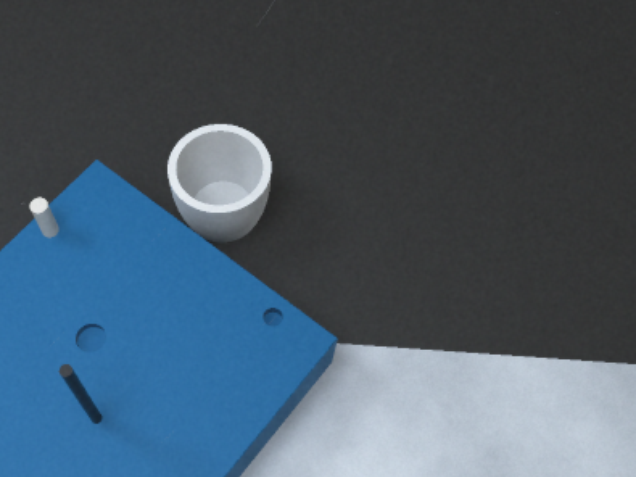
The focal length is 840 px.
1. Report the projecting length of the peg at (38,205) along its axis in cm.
2.5
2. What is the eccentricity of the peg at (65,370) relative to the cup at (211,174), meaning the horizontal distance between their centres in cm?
13.6
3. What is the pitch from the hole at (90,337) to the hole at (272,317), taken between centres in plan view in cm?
8.6
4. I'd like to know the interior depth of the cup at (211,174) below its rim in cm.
4.2
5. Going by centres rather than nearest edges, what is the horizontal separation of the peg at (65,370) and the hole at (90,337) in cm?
3.8
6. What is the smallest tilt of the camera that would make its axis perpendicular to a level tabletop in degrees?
27
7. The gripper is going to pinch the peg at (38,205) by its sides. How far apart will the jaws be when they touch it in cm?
0.8
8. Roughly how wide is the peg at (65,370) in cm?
0.5
